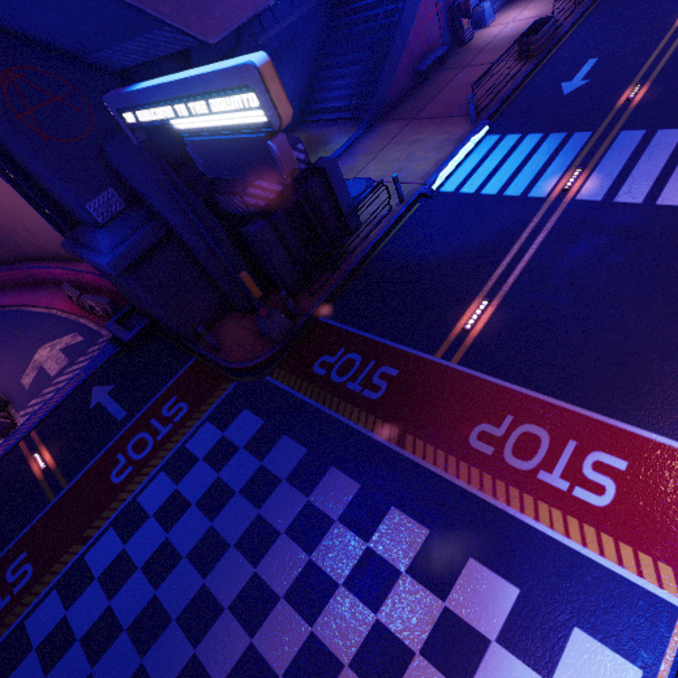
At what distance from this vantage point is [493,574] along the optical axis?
7077 mm

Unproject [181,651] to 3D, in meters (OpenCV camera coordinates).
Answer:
(-3.19, 6.38, 8.24)

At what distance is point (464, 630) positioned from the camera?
6.70m

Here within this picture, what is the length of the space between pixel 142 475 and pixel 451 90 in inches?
850

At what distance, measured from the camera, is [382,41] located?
22950 mm

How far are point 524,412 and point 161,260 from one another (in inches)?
453

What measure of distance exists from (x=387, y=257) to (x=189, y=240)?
6357 mm

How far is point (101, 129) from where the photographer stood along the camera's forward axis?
1199cm

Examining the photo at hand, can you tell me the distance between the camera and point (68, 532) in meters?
11.6

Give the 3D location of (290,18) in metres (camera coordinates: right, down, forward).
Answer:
(-2.64, -17.59, 24.23)

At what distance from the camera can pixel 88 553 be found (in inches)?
427

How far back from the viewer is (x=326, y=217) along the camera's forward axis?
48.6 ft

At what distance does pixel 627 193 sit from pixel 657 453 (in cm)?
821

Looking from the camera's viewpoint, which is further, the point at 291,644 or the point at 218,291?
the point at 218,291

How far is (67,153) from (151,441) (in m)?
8.27

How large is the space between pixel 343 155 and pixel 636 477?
726 inches

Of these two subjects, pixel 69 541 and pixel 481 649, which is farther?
pixel 69 541

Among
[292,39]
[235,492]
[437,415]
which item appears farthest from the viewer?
[292,39]

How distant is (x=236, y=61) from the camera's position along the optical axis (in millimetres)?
5709

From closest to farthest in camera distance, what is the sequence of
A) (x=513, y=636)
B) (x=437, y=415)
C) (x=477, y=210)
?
(x=513, y=636) → (x=437, y=415) → (x=477, y=210)

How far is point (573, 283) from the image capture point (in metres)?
10.7

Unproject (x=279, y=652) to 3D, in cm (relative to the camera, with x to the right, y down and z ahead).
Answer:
(-111, 591, 755)

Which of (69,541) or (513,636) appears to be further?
(69,541)
